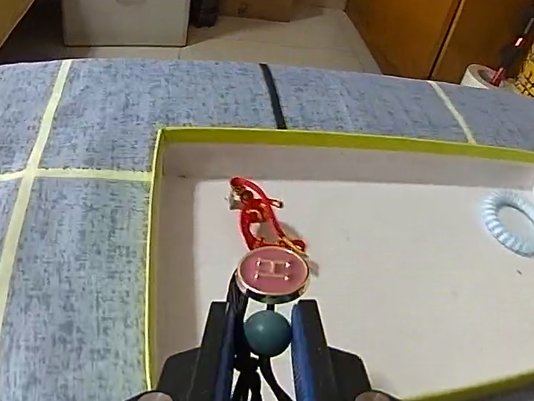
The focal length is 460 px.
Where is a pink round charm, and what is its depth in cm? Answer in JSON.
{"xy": [273, 274], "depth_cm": 12.5}
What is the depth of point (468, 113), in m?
0.356
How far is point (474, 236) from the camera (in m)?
0.258
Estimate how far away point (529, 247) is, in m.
0.257
